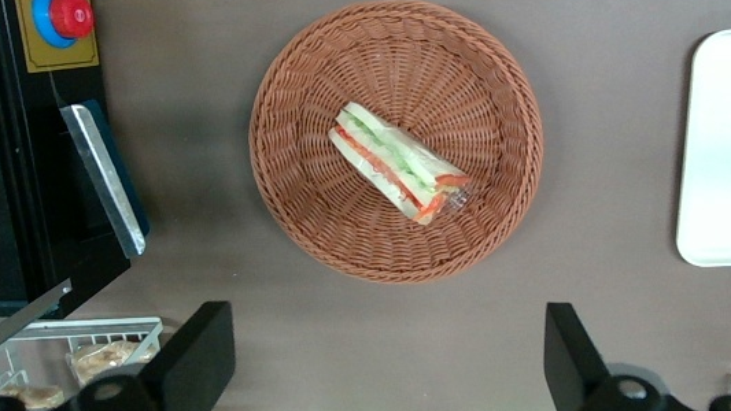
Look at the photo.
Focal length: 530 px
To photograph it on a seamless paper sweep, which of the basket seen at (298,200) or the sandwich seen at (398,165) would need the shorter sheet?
the sandwich
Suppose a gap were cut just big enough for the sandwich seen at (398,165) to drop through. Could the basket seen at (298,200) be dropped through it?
no
